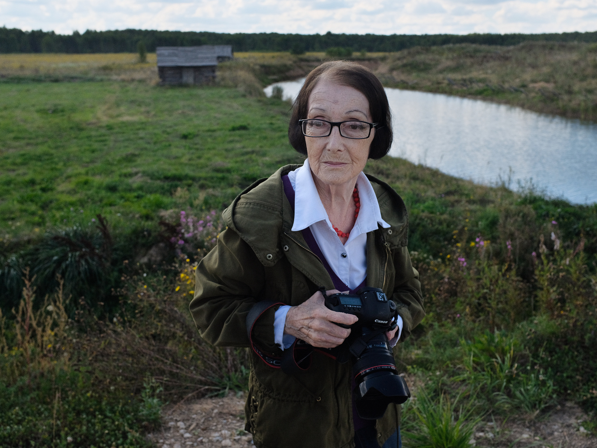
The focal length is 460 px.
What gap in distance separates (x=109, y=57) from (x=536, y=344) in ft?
257

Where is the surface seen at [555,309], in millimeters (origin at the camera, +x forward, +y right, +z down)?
(4014, 2285, 763)

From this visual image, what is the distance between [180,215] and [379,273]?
5.45 meters

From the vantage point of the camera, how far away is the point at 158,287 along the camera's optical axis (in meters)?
4.90

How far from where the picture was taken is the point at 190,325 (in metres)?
3.77

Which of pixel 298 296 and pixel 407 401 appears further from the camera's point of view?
pixel 407 401

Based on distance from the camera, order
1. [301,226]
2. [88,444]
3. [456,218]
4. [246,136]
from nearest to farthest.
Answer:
1. [301,226]
2. [88,444]
3. [456,218]
4. [246,136]

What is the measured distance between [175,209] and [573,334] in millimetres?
5557

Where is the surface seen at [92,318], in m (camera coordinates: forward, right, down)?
(5.07, -2.26, 1.04)

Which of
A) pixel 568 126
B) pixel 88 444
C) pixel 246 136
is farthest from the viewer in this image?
pixel 568 126

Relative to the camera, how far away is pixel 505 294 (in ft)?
15.3

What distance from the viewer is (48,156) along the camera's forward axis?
445 inches

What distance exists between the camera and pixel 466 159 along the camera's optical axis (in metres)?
13.0

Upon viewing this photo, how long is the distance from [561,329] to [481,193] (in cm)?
599

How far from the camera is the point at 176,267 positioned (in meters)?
5.57

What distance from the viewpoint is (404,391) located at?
1.39m

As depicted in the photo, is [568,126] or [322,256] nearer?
[322,256]

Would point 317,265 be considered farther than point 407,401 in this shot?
No

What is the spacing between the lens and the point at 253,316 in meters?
1.48

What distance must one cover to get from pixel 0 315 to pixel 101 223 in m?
1.91

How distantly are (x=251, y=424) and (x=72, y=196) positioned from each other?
7.70m

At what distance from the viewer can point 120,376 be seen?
3.36m

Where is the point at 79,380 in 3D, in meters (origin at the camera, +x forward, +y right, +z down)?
(3.18, -1.50, 1.07)
